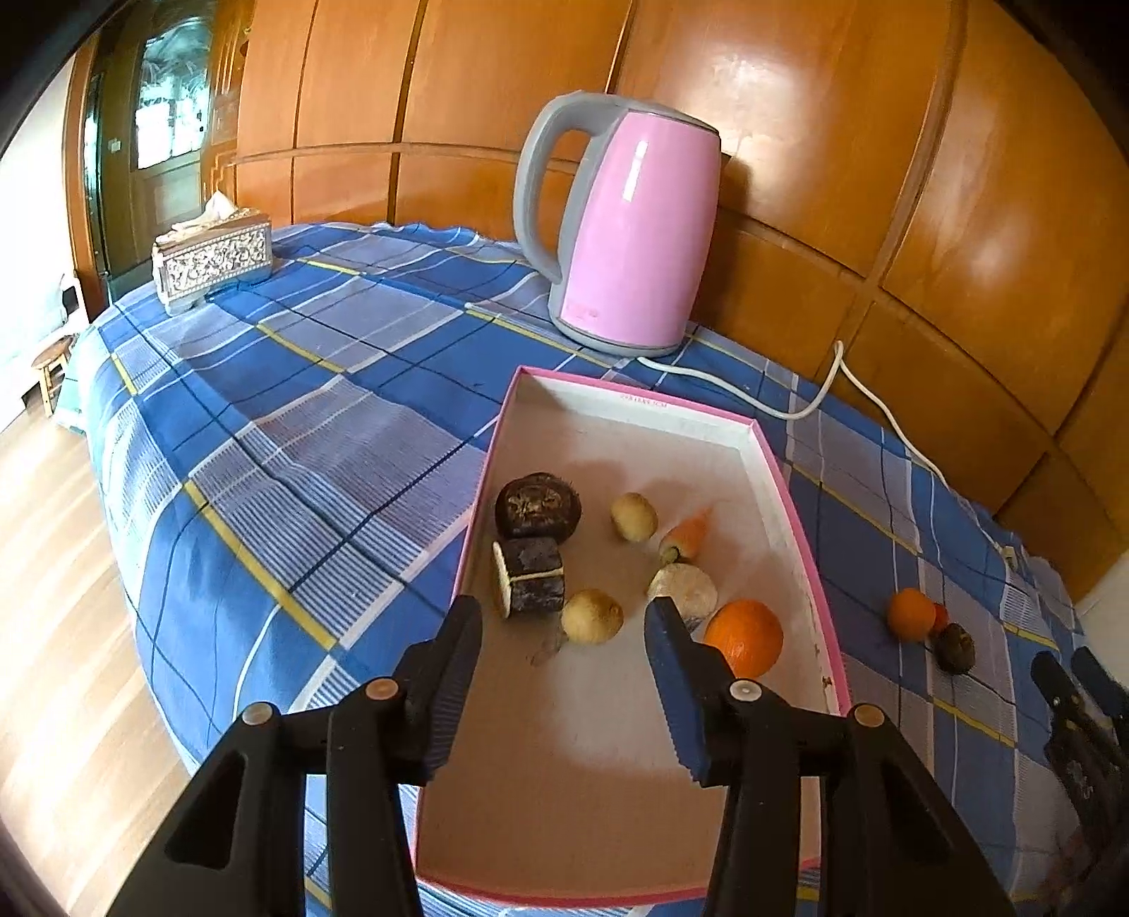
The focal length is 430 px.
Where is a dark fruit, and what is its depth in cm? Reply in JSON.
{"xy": [538, 504], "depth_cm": 21.3}
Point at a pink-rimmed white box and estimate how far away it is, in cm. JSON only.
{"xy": [562, 797], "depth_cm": 13.9}
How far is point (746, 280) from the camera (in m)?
0.452
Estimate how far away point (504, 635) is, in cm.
18.5
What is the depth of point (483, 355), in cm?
35.3
